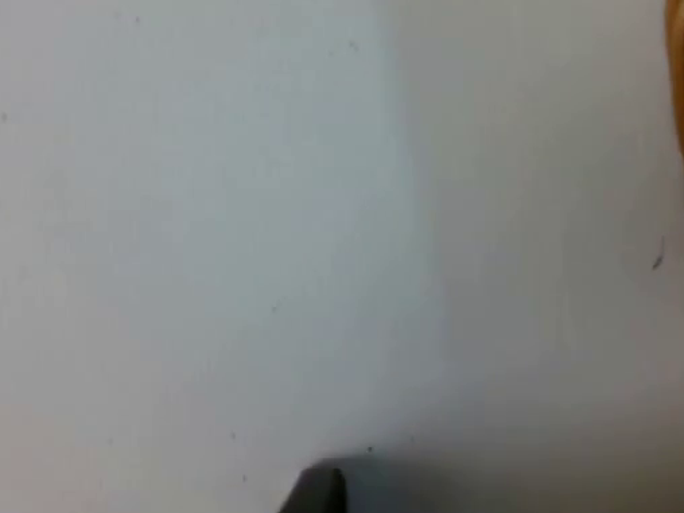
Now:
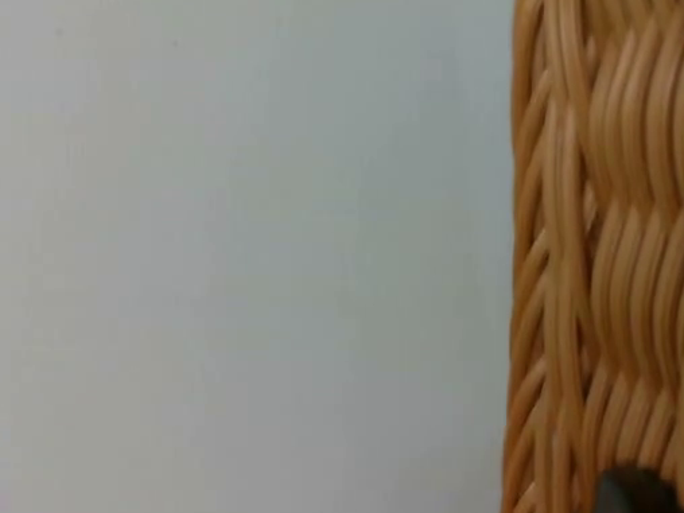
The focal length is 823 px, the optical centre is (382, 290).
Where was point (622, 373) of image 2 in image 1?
moved
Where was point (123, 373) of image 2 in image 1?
out of view
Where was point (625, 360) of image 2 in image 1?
moved
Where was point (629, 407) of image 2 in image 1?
moved
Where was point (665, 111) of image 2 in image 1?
moved
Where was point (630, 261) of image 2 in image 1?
moved
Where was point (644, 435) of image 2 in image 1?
moved
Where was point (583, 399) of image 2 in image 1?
moved
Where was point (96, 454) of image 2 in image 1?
out of view
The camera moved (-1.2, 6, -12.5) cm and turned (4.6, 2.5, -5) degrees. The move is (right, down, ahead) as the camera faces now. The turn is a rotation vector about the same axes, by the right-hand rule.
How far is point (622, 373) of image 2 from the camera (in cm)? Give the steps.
Same point in image 1: it moved, so can't triangulate
Estimated depth ≈ 12.0 cm
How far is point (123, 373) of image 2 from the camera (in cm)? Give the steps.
Same point in image 1: out of view, so can't triangulate
Estimated depth ≈ 22.3 cm
